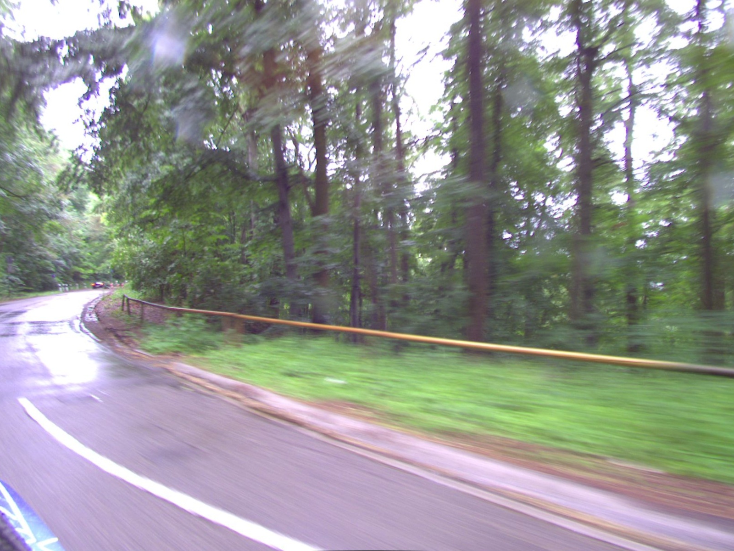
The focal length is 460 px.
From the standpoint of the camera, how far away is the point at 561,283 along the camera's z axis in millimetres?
20112

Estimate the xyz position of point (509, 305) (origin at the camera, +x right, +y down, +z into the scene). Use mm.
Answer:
(5414, 1088, 17200)

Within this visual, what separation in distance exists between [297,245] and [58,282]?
62574mm

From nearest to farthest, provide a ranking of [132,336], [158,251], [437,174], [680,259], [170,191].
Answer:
[437,174], [132,336], [680,259], [170,191], [158,251]

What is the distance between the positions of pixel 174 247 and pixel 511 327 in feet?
69.3

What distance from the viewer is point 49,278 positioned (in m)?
62.4

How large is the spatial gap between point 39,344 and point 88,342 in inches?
40.7

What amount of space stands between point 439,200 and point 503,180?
32.2ft

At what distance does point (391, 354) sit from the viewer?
3079cm

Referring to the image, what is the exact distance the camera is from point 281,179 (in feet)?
70.9

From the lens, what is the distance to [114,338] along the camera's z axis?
13.3 meters

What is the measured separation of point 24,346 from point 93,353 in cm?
209

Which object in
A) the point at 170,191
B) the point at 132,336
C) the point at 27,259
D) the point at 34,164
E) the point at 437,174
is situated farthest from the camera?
the point at 27,259

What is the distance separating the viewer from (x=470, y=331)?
633 inches

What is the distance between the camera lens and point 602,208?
71.8 feet

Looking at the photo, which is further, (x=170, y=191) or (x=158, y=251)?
(x=158, y=251)

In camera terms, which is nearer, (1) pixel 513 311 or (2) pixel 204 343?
(2) pixel 204 343

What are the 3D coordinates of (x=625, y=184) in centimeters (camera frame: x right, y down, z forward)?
(1291, -441, 2259)

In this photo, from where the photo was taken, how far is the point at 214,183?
21609 millimetres

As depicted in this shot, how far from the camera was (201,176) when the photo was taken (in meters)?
21.5

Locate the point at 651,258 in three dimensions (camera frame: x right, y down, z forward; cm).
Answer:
(891, -50, 1418)

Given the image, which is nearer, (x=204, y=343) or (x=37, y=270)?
(x=204, y=343)

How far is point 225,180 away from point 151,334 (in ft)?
35.1
